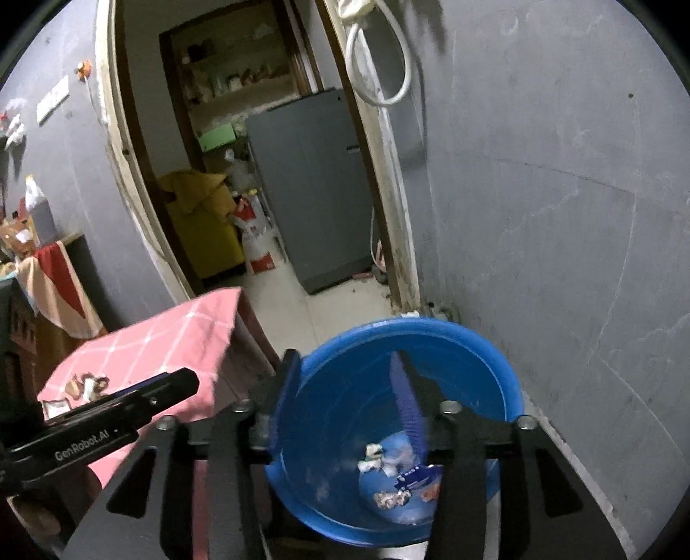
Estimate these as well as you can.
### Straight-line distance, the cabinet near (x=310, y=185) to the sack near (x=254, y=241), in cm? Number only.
69.9

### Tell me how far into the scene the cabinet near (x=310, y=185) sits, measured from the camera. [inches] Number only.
39.5

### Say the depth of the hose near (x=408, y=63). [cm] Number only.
45.9

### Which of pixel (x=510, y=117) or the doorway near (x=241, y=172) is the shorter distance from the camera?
pixel (x=510, y=117)

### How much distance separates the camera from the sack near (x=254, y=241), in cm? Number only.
155.2

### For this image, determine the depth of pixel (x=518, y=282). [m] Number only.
0.502

